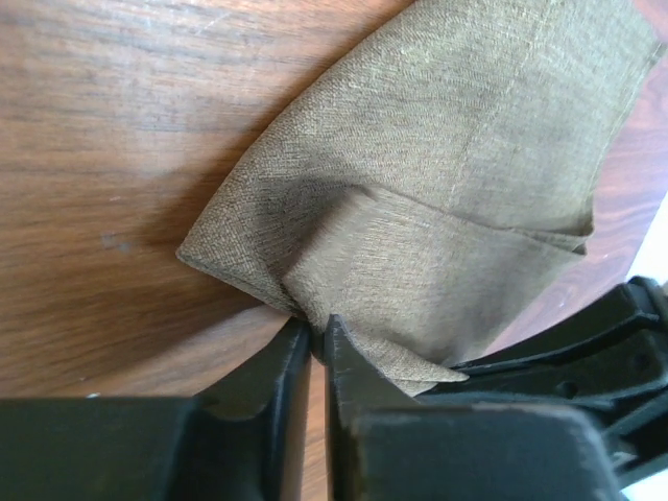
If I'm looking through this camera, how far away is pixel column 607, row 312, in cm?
The depth is 18.9 centimeters.
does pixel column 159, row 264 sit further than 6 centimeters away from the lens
Yep
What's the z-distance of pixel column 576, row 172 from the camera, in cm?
It's roughly 29.5 centimeters from the lens.
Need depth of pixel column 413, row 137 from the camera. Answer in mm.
Estimated at 170 millimeters.
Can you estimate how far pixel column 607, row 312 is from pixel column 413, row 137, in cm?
Close to 12.3 centimeters.
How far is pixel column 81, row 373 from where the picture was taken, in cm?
Somewhere near 12.3 centimeters.
